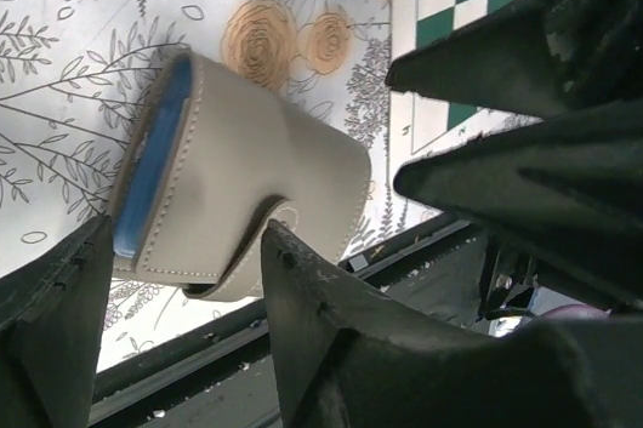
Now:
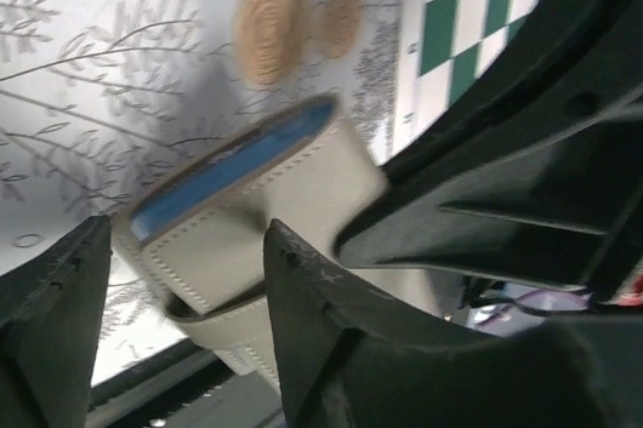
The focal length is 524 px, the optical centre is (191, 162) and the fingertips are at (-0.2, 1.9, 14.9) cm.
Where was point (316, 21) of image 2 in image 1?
[303, 40]
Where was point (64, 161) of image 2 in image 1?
[65, 168]
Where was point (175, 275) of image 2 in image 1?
[173, 269]
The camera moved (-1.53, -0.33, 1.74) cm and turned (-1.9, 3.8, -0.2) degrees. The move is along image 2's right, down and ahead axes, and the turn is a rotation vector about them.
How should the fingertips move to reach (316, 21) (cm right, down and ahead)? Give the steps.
In image 1: (303, 40)
Lens distortion: small
Without the rotation = (303, 40) rotated by (1.9, -3.8, 0.2) degrees = (268, 23)
Parallax in x = 268 − 316 = -48 px
Pixels from centre = 268 − 191 = 77 px
Depth = (focal length × move right − pixels from centre × move ahead) / parallax = (524 × (-1.53) − 77 × 1.74) / (-48) = (-801.72 − 133.98) / (-48) = -935.7 / (-48) = 19.5 cm
Right of the camera = (x − centre x) × depth / focal length = (316 − 191) × 19.5 / 524 = 4.7 cm
Down from the camera = (y − centre y) × depth / focal length = (21 − 162) × 19.5 / 524 = -5.2 cm
From the fingertips = (right, down, depth) − fingertips = (4.7, -5.2, 19.5) − (-0.2, 1.9, 14.9) = (4.9, -7.1, 4.6) cm
Between the fingers? no
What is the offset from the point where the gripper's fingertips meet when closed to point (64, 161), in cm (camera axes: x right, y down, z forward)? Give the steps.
In image 1: (65, 168)
Lens distortion: small
Without the rotation = (65, 168) rotated by (1.9, -3.8, 0.2) degrees = (28, 150)
Parallax in x = 28 − 64 = -36 px
Pixels from centre = 28 − 191 = -163 px
Depth = (focal length × move right − pixels from centre × move ahead) / parallax = (524 × (-1.53) − (-163) × 1.74) / (-36) = (-801.72 − (-283.62)) / (-36) = -518.1 / (-36) = 14.4 cm
Right of the camera = (x − centre x) × depth / focal length = (64 − 191) × 14.4 / 524 = -3.5 cm
Down from the camera = (y − centre y) × depth / focal length = (161 − 162) × 14.4 / 524 = 0.0 cm
From the fingertips = (right, down, depth) − fingertips = (-3.5, 0.0, 14.4) − (-0.2, 1.9, 14.9) = (-3.3, -1.9, -0.5) cm
Between the fingers? maybe
